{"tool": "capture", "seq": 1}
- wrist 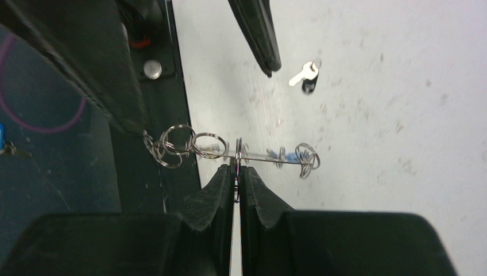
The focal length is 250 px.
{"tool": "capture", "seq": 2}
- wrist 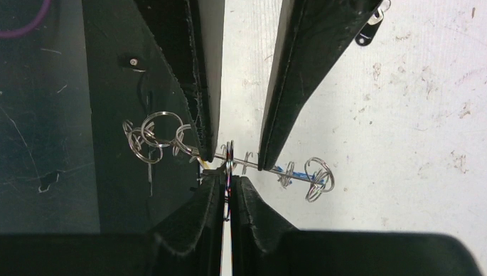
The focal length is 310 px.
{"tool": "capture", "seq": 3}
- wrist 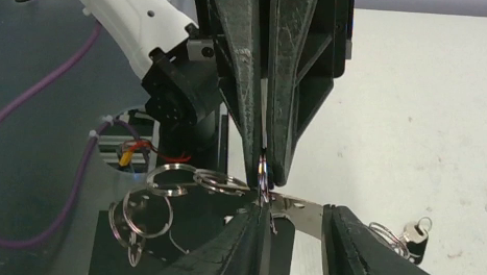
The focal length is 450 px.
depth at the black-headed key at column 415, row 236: 49 centimetres
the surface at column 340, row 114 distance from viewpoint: 60 centimetres
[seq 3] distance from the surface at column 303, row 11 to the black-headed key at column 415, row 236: 40 centimetres
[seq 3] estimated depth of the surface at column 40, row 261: 48 centimetres
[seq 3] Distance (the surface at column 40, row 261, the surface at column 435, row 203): 44 centimetres
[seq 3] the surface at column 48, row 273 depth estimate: 47 centimetres
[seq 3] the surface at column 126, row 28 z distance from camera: 44 centimetres
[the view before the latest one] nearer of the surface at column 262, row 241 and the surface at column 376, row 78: the surface at column 262, row 241
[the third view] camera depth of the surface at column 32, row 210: 51 centimetres
